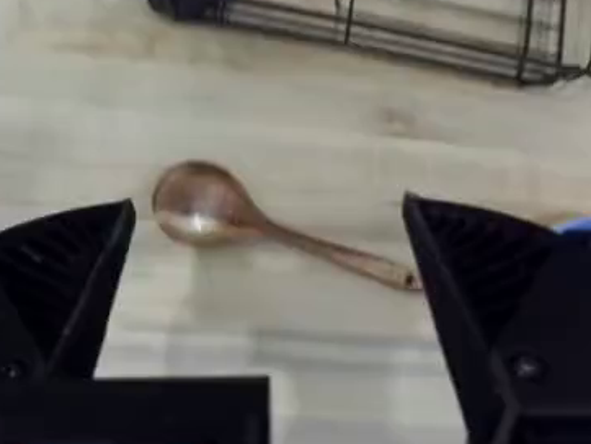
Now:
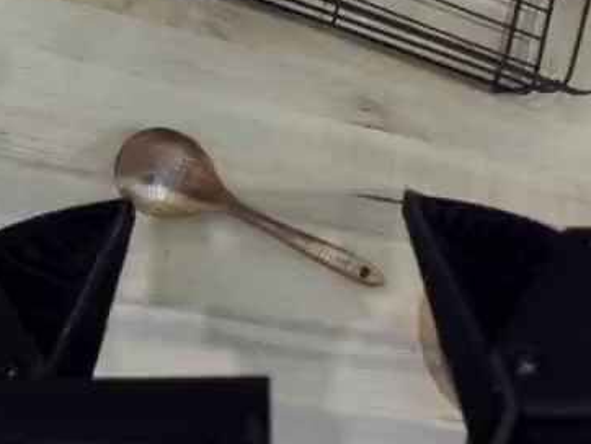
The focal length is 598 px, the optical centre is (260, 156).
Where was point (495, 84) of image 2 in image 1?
[519, 78]
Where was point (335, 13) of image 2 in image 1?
[346, 33]
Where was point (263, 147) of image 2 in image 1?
[293, 169]
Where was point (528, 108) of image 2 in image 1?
[556, 98]
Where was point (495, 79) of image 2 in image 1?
[518, 73]
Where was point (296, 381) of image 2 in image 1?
[351, 394]
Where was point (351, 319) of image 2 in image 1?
[402, 329]
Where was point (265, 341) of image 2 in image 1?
[317, 360]
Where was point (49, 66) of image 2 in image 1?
[84, 116]
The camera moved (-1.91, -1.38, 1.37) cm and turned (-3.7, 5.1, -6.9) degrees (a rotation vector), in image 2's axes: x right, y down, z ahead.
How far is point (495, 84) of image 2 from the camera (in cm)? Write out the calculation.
In image 1: (519, 78)
Lens distortion: small
With the camera's turn undone = (519, 78) rotated by (3.7, -5.1, 6.9) degrees = (469, 70)
Parallax in x = 469 - 495 = -26 px
Pixels from centre = 469 - 260 = 209 px
Depth = (focal length × move right - pixels from centre × move ahead) / parallax = (598 × (-1.91) - 209 × 1.37) / (-26) = (-1142.18 - 286.33) / (-26) = -1428.51 / (-26) = 54.9 cm
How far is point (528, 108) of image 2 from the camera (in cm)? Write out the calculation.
In image 1: (556, 98)
Lens distortion: small
With the camera's turn undone = (556, 98) rotated by (3.7, -5.1, 6.9) degrees = (501, 94)
Parallax in x = 501 - 528 = -27 px
Pixels from centre = 501 - 260 = 241 px
Depth = (focal length × move right - pixels from centre × move ahead) / parallax = (598 × (-1.91) - 241 × 1.37) / (-27) = (-1142.18 - 330.17) / (-27) = -1472.35 / (-27) = 54.5 cm
